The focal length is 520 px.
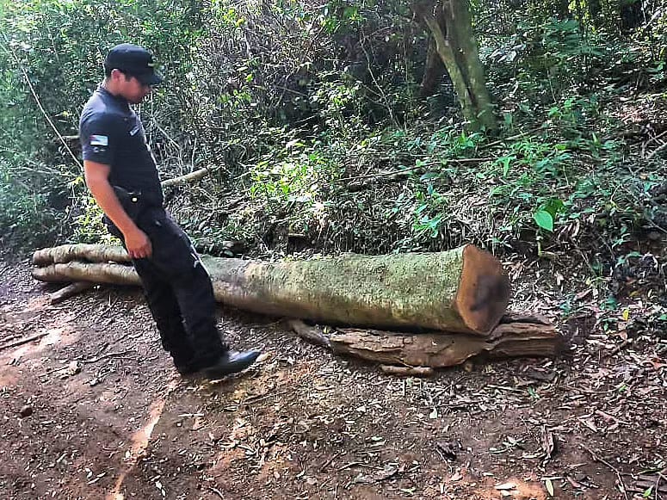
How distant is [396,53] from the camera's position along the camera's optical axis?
22.2 feet

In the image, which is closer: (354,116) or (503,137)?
(503,137)

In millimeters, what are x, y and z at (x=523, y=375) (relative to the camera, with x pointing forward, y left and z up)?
(2906, -1068, -706)

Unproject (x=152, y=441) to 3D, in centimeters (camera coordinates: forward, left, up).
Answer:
(302, 106, -112)

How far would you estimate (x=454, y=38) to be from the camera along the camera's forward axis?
5.31 m

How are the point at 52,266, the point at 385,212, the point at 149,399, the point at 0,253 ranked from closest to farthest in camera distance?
the point at 149,399
the point at 385,212
the point at 52,266
the point at 0,253

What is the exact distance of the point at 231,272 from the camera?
4.29 meters

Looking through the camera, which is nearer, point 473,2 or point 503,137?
point 503,137

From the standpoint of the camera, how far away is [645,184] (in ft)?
12.0

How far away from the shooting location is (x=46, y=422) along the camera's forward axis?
3.44 m

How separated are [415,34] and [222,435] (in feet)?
17.9

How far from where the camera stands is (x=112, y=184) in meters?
3.11

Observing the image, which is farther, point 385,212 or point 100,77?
point 100,77

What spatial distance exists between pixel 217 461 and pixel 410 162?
352cm

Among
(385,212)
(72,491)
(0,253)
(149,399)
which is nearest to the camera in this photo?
(72,491)

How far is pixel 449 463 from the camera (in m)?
2.46

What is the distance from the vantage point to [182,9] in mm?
7508

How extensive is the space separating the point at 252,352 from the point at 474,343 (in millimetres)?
1512

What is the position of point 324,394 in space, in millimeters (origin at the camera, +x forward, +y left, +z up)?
(3146, 58, -879)

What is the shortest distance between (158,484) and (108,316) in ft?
8.77

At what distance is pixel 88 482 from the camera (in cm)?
281

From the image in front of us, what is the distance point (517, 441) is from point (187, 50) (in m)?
6.99

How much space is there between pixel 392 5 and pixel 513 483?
534cm
